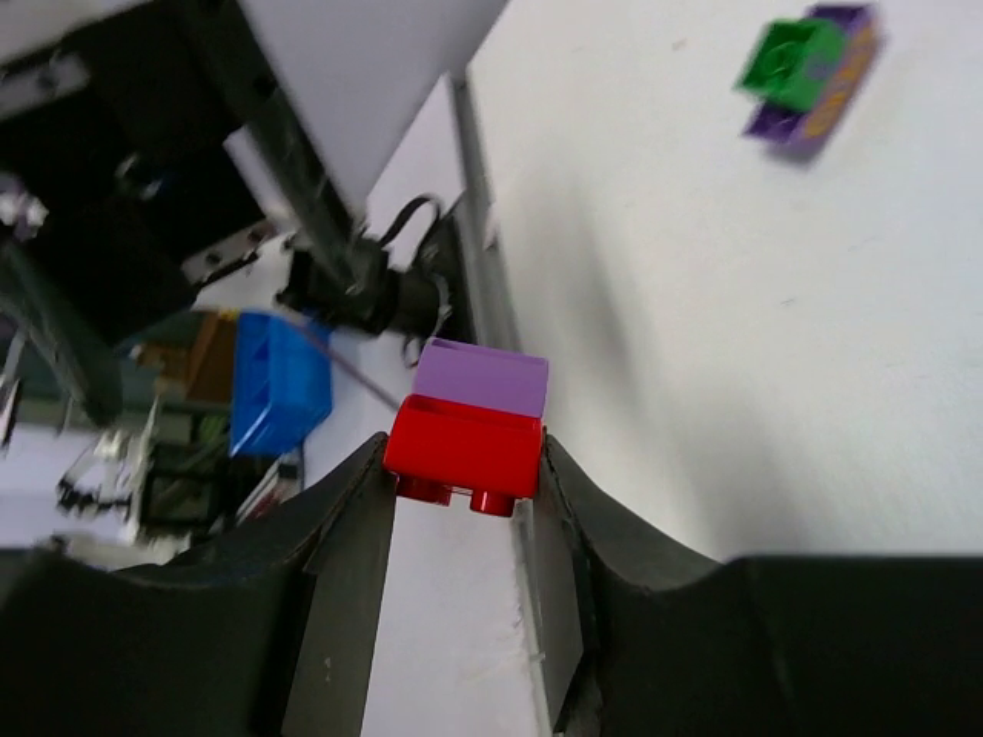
### i need the depth for the purple lego at column 458, row 372
[cm] Digits only.
14.6

### I'm curious how long the purple lego at column 458, row 372 is. [cm] Digits only.
3.1

### Estimate depth: the small square green plastic brick at column 793, row 62. [cm] Digits only.
26.5

